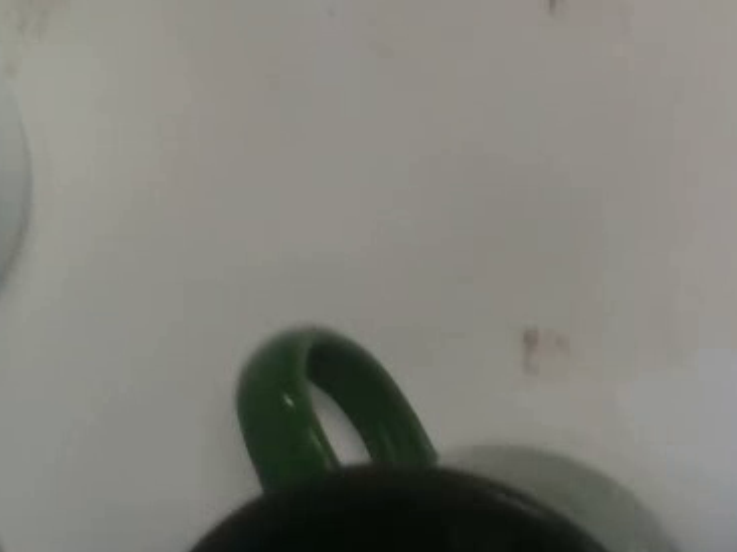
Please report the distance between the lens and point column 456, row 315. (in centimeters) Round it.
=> Approx. 25 centimeters.
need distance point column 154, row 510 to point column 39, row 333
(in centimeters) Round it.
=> Approx. 5 centimeters.
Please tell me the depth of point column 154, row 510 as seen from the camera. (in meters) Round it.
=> Approx. 0.27 meters.
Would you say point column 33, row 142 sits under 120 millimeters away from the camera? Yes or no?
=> No.
